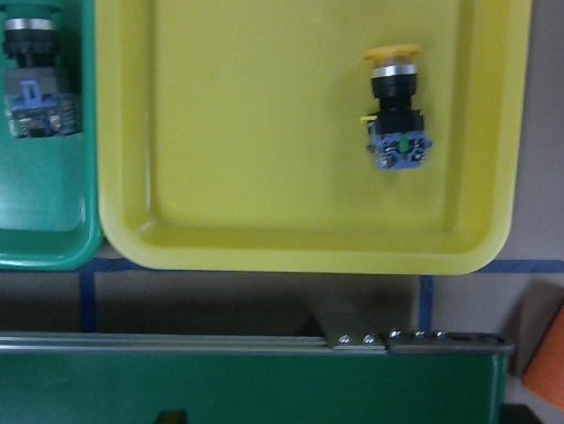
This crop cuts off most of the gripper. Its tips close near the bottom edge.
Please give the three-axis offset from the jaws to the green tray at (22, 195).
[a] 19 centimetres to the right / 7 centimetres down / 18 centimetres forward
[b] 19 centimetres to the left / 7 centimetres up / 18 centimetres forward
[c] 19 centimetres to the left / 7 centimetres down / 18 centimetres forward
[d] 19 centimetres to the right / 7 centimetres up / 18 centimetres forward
[b]
